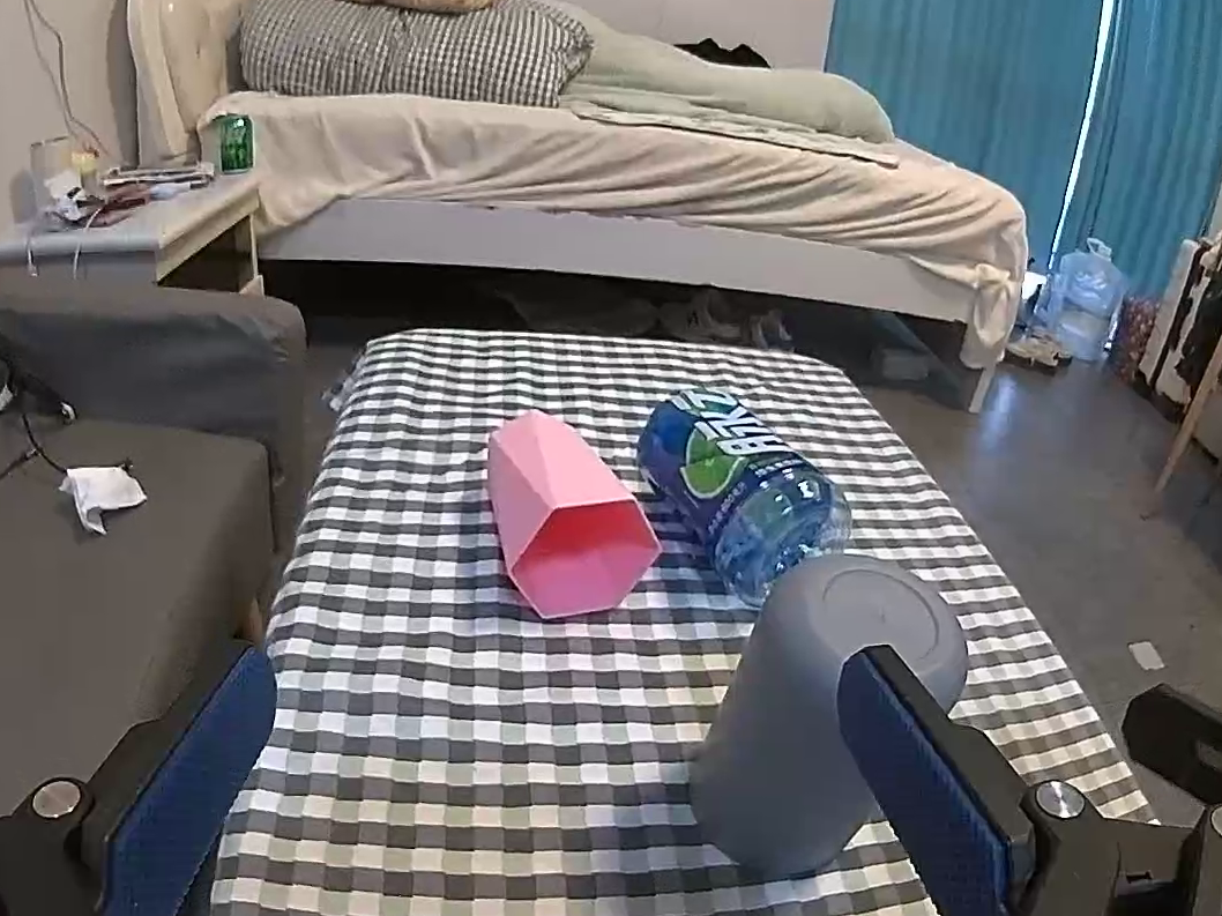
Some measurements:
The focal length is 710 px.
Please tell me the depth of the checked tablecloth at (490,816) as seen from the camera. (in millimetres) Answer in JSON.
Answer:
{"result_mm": 229}
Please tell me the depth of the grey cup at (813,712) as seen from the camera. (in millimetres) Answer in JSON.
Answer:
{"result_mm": 177}
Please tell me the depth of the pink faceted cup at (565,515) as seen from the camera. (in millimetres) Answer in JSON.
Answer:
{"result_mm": 292}
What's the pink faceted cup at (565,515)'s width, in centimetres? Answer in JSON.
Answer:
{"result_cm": 6.3}
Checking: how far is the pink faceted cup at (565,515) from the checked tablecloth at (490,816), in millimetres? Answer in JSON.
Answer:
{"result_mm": 124}
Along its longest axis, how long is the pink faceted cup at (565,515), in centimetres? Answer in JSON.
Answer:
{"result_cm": 10.3}
